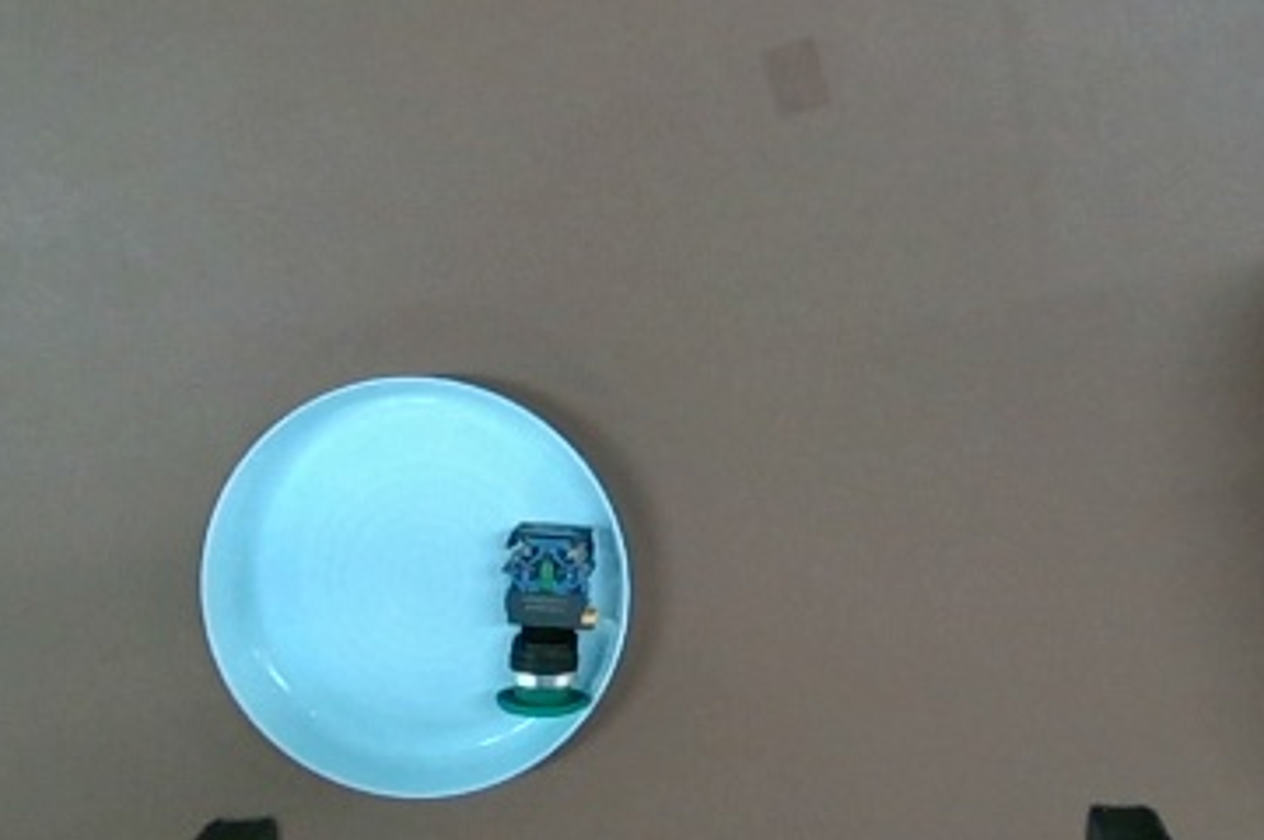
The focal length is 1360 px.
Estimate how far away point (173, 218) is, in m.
0.589
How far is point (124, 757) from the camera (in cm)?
60.2
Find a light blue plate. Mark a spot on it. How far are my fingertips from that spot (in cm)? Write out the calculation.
Where the fingertips would meet: at (692, 836), depth: about 16.4 cm
Light blue plate: at (351, 579), depth: about 59.4 cm
Ahead = object depth - fingertip depth = 59.4 - 16.4 = 43.0 cm
Right of the fingertips: about -17.6 cm
Down from the fingertips: about 5.0 cm
Distance = sqrt(ahead^2 + right^2 + down^2) = sqrt(43.0^2 + (-17.6)^2 + 5.0^2) = 46.7 cm
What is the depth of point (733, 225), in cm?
59.0
